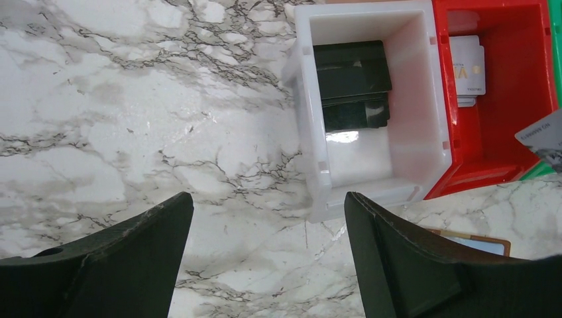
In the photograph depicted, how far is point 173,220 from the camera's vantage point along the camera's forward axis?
4.77 inches

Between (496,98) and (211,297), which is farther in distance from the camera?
(496,98)

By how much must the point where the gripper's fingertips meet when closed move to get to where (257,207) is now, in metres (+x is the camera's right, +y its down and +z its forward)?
(-0.019, 0.027, 0.143)

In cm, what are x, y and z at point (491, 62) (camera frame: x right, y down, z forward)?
(22.7, -10.9, 31.0)

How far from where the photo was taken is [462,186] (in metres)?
0.295

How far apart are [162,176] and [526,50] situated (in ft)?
1.223

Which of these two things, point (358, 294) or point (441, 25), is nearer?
point (441, 25)

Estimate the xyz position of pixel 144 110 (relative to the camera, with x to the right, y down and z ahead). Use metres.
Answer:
(-0.131, -0.049, 0.270)

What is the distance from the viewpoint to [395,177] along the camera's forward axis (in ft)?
1.010

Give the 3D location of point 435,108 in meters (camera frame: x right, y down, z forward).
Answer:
(0.128, -0.046, 0.242)

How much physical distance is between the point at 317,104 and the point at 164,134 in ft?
0.496

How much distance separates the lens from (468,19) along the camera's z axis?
0.269m

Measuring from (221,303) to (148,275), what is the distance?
0.709ft

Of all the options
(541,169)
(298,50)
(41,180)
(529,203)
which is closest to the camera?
(298,50)

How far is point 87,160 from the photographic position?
26.1 cm

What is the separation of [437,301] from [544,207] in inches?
16.56

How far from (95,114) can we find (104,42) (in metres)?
0.067

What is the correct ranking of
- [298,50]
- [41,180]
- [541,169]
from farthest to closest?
1. [541,169]
2. [41,180]
3. [298,50]

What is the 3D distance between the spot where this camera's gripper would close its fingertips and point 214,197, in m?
0.149

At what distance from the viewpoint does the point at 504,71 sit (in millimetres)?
299

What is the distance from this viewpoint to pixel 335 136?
305mm

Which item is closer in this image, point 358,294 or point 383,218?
point 383,218

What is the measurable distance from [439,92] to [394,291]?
0.207 m

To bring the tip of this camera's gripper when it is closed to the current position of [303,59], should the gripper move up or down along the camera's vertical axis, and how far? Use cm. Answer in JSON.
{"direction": "up", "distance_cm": 9.7}

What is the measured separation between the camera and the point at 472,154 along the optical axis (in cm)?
33.5

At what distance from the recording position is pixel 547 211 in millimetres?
362

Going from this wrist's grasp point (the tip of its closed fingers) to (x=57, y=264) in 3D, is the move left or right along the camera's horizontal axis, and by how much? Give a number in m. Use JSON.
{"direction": "left", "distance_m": 0.040}
